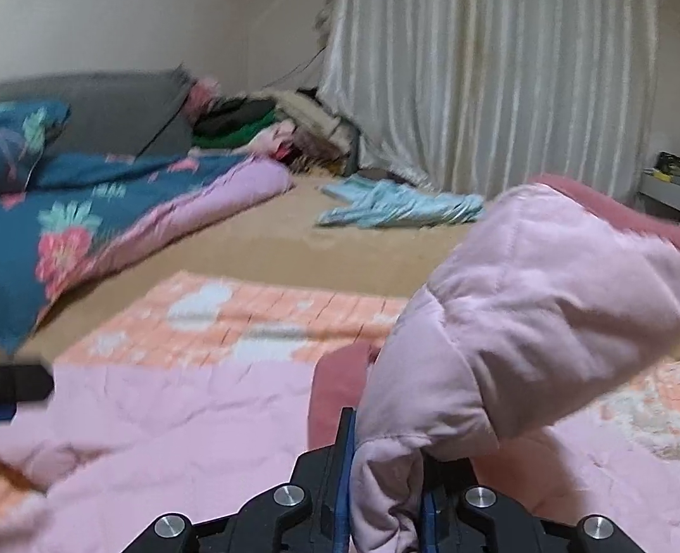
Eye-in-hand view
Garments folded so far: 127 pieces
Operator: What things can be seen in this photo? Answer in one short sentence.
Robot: There is a gripper, pink quilted fabric, a floral bedcover, a patterned orange sheet, a light blue cloth, a pile of clothes and curtains.
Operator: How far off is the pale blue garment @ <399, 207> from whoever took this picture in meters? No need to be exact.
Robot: I'd estimate 1.0 metres.
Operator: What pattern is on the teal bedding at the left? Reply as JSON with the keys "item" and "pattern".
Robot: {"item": "teal bedding", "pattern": "floral"}
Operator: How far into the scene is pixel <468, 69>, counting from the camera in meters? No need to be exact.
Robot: Pixel <468, 69> sits about 2.2 metres away.
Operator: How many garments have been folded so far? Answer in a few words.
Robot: 127 pieces
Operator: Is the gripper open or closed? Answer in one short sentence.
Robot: The gripper is closed on the fabric between its jaws.
